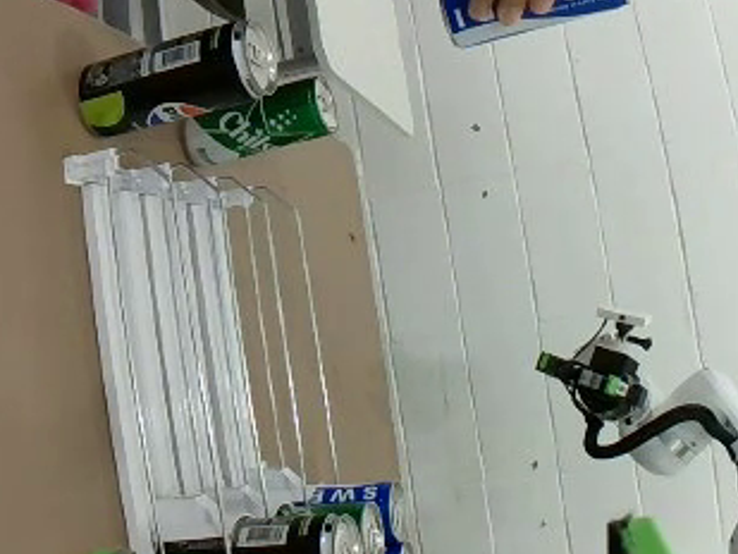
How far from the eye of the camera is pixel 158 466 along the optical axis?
606mm

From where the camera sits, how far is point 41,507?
48.1 centimetres

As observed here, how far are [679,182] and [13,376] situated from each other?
1.839 m

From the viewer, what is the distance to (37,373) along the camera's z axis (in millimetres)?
501

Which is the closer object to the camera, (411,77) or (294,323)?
(294,323)

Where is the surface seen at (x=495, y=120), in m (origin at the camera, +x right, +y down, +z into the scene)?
(0.318, -0.395, 2.146)

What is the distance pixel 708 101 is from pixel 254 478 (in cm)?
167.6

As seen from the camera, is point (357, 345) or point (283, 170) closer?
point (283, 170)

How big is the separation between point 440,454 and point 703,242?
2.762 ft

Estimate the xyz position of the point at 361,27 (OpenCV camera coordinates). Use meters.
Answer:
(-0.014, -0.433, 1.461)

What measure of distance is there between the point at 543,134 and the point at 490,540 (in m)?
1.034

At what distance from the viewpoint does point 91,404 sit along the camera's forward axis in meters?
0.551

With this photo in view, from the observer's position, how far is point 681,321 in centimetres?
200.2

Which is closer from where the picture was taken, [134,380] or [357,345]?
[134,380]

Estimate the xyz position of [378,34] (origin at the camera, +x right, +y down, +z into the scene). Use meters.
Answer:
(0.016, -0.446, 1.554)

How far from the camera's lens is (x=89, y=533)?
521 millimetres

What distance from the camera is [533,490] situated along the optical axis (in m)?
2.088

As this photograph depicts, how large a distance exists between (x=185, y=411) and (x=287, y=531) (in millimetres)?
154

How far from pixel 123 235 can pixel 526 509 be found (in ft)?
5.583

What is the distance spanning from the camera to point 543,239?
210.3 cm

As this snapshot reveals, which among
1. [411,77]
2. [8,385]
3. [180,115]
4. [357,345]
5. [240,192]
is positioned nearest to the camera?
[8,385]

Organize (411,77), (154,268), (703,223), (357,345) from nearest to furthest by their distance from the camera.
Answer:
(154,268), (357,345), (703,223), (411,77)

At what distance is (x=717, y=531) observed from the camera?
195.7 cm
